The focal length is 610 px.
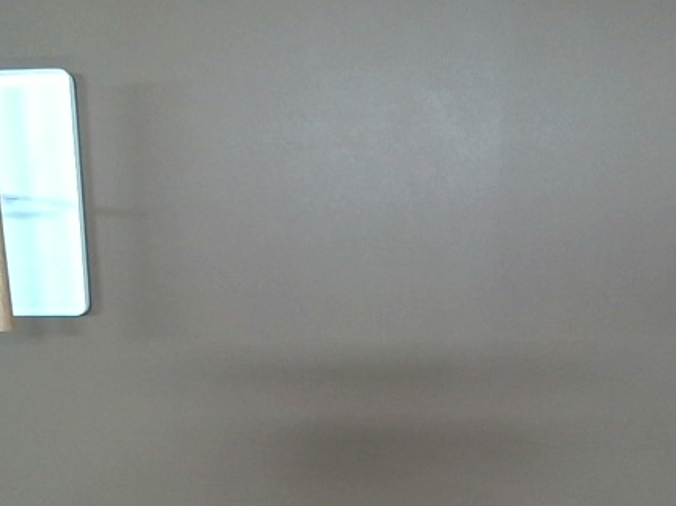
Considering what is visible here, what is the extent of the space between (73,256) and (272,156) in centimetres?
22.7

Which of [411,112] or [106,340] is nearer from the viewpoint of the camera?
[411,112]

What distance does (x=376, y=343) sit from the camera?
1.975 feet

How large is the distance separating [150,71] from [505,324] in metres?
0.42

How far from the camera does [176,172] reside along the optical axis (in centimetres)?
61.7

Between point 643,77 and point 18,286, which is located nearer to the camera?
point 643,77

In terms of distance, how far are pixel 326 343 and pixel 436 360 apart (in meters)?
0.11

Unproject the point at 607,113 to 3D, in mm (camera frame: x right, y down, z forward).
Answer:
(253, -130, 564)

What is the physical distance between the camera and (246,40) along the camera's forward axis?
1.972 feet

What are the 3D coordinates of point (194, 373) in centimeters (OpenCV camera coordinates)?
(-14.6, 12.3, 62.6)

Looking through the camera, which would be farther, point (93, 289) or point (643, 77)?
point (93, 289)

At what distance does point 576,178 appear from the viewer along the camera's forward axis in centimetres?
57.0

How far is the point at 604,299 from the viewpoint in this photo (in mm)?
573

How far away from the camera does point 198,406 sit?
0.63m

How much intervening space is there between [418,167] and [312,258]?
0.447 ft

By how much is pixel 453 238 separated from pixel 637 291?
0.19 meters

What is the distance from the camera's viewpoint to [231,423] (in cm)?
62.4

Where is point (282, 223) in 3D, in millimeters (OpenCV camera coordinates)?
(-54, -28, 607)

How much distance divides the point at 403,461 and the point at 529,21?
0.44 metres

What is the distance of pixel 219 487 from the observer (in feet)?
2.06

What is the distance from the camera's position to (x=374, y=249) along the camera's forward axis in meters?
0.60
